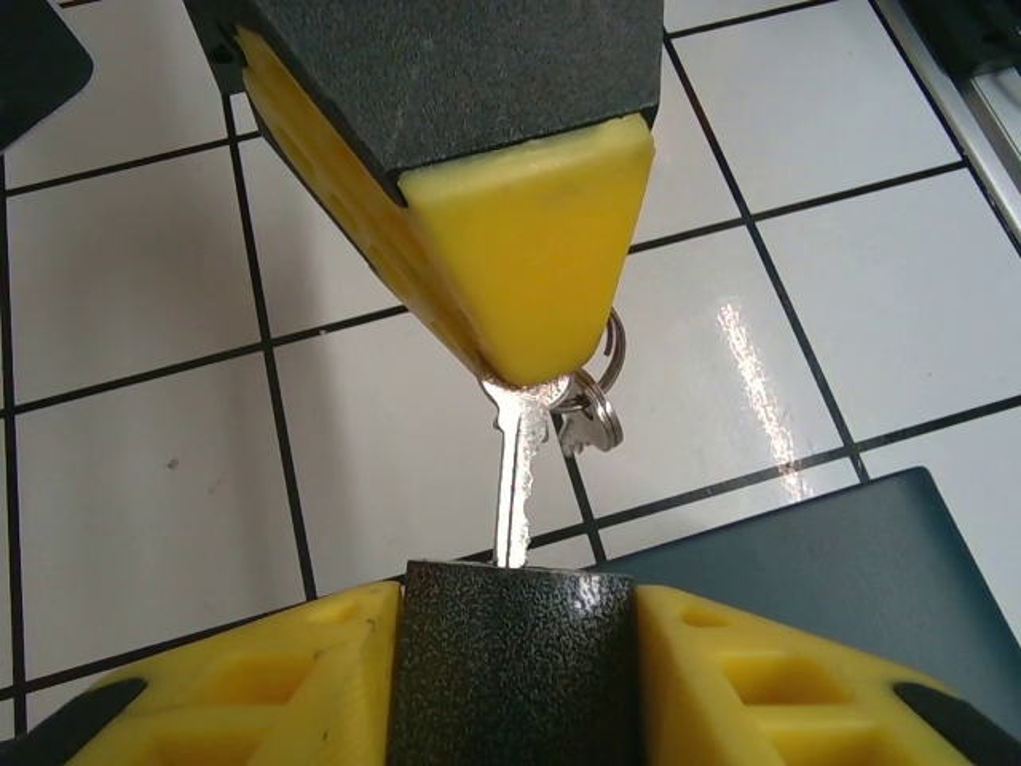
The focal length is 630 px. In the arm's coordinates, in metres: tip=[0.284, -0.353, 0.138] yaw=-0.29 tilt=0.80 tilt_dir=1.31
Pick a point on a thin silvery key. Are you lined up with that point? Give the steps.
Thin silvery key: pixel (511, 479)
Going straight down, the gripper lands at: (516, 616)
Offset right in the picture ≈ -0.001 m
Offset up in the picture ≈ 0.020 m
Picture right, in the arm's axes = (cos(yaw), sin(yaw)) = (cos(-0.29), sin(-0.29)) = (0.958, -0.286)
Picture up, in the arm's axes = (-sin(yaw), cos(yaw)) = (0.286, 0.958)
Move = offset right × picture right + offset up × picture up = -0.001 × (0.958, -0.286) + 0.020 × (0.286, 0.958) = (0.005, 0.019) m
Goal = tip + move = (0.284, -0.353) + (0.005, 0.019) = (0.289, -0.334) m
Length of the move = √(0.005² + 0.019²) = 0.01965 m
Lined up (within 0.02 m)? 0.01965 < 0.02, so yes
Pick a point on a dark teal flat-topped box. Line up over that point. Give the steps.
Dark teal flat-topped box: pixel (830, 559)
Going straight down, the gripper lands at: (516, 616)
Offset right in the picture ≈ 0.102 m
Offset up in the picture ≈ 0.017 m
Picture right, in the arm's axes = (cos(yaw), sin(yaw)) = (cos(-0.29), sin(-0.29)) = (0.958, -0.286)
Picture up, in the arm's axes = (-sin(yaw), cos(yaw)) = (0.286, 0.958)
Move = offset right × picture right + offset up × picture up = 0.102 × (0.958, -0.286) + 0.017 × (0.286, 0.958) = (0.103, -0.013) m
Goal = tip + move = (0.284, -0.353) + (0.103, -0.013) = (0.387, -0.366) m
Length of the move = √(0.103² + (-0.013)²) = 0.104 m
Lined up before moving (within 0.02 m)? 0.104 ≥ 0.02, so no
